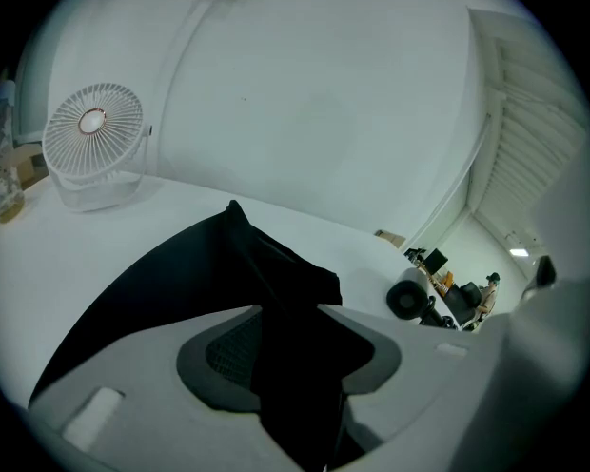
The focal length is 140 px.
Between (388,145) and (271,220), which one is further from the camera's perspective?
(388,145)

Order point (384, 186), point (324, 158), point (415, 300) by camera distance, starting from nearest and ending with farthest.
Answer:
point (415, 300)
point (324, 158)
point (384, 186)

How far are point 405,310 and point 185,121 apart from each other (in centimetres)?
58.6

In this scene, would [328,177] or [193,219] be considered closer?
[193,219]

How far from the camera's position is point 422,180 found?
0.70 meters

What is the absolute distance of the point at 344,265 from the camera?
0.28 m

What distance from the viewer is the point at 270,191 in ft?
1.40

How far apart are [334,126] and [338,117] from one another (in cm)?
2.8

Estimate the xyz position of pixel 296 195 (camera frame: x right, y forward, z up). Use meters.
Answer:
(0.005, 0.470, 0.136)

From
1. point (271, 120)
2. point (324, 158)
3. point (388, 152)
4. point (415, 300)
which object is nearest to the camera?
point (415, 300)

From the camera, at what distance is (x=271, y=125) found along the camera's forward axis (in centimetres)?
30.3

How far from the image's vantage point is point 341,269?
0.864ft

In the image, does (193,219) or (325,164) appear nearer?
(193,219)

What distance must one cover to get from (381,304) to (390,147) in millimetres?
588

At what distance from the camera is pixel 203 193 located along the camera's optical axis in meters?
0.27

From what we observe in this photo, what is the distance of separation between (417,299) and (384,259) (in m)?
0.23

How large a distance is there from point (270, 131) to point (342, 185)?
32.1 centimetres

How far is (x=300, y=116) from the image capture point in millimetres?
308

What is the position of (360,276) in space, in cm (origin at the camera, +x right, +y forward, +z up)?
(13.3, 27.3, -8.2)

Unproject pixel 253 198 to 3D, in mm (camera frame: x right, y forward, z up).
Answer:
(-125, 419, 114)

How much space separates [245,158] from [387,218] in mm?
851

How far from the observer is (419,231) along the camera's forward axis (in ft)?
4.13

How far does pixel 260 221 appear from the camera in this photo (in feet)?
0.92
